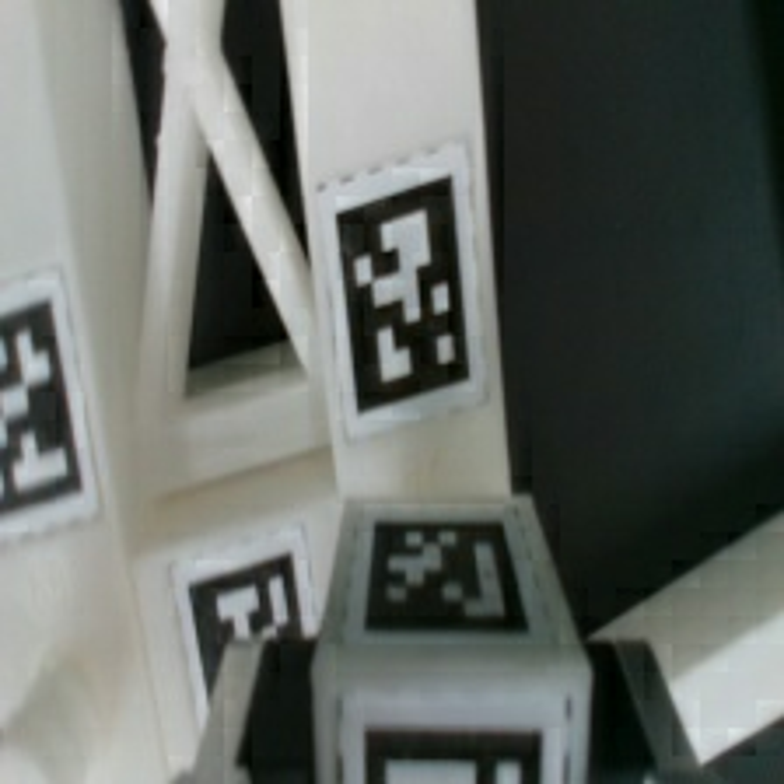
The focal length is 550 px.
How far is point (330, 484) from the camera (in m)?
0.096
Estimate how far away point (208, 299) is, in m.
0.193
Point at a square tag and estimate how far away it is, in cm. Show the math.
Position in the image: (397, 239)
Opposite edges: (330, 299), (472, 284)
Size in pixels = sqrt((472 - 330)^2 + (299 - 284)^2) = 143 px
True size ≈ 2.3 cm
Depth = focal length * true size / size in pixels = 550 * 2.3 / 143 = 8.8 cm
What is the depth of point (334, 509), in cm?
9.5
